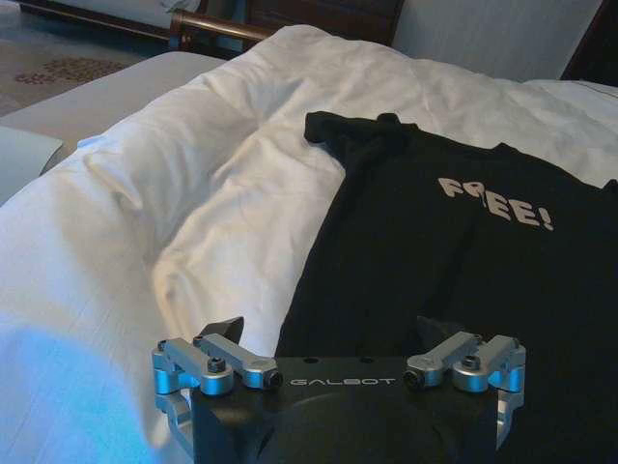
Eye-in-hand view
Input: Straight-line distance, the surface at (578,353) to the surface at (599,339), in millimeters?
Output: about 35 mm
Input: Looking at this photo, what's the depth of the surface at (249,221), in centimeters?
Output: about 39.9 cm
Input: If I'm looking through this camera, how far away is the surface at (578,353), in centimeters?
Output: about 32.3 cm
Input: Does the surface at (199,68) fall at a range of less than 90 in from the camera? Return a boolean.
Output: true
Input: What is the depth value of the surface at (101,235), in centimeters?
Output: about 28.8 cm
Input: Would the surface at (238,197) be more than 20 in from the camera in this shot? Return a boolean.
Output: false
